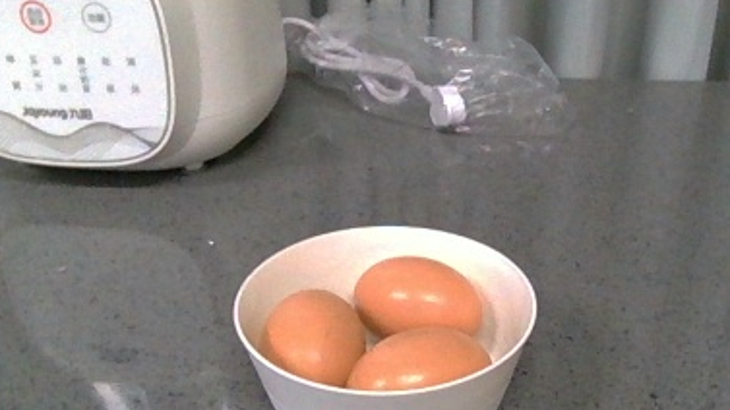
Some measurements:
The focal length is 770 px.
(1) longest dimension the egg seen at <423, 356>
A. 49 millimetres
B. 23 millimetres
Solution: A
